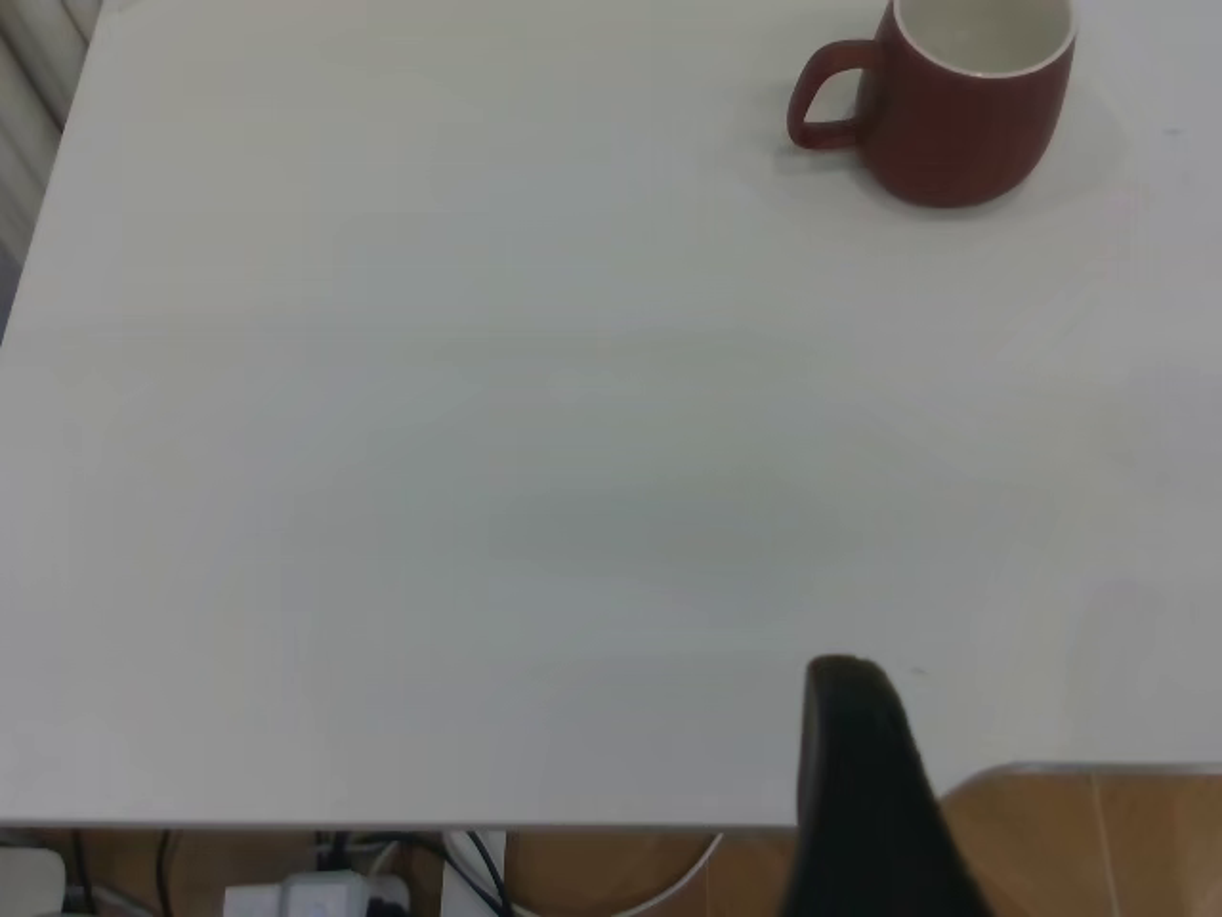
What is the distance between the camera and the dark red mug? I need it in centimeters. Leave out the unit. 50.2
